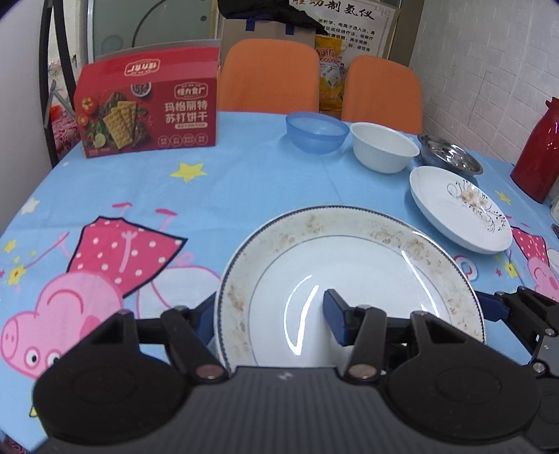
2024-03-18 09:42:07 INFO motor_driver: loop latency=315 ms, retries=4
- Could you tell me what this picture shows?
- A black gripper is at a large white plate on a table with a colourful cartoon-patterned cover, with bowls, another white plate and a red box further back.
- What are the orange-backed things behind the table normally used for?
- Sitting on
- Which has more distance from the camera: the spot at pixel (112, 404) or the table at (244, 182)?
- the table at (244, 182)
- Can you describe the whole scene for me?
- A table with a blue, red and pink cartoon-patterned cover fills most of the view, with a black gripper and a big white plate in front. Further back are a blue bowl, a white bowl, a metal bowl, a second white plate and a red box with pictures of food on it. Behind the table are orange chairs, and there is a pale tiled wall on the right.
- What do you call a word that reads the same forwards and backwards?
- A palindrome
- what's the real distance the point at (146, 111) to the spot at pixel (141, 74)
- 2.2 in
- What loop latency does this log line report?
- The reported loop latency is 315 ms.
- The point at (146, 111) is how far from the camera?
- 11.8 in
